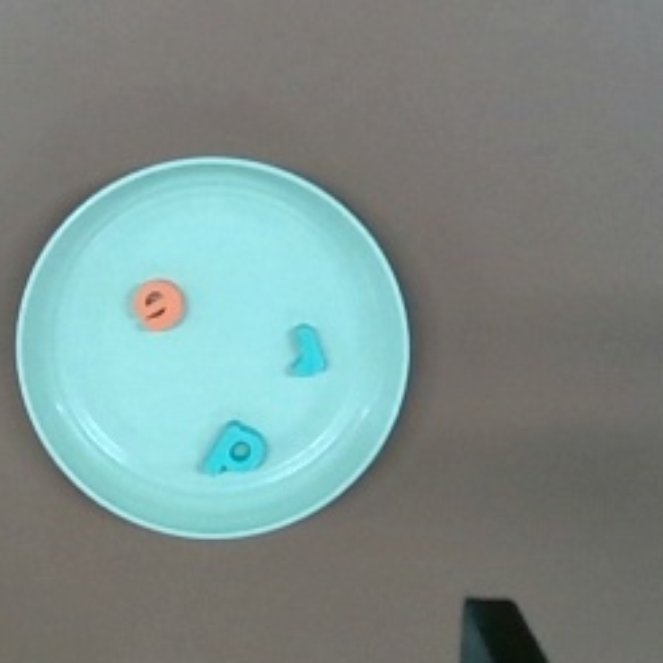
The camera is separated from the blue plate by 21.7 inches.
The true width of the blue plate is 7.8 inches.
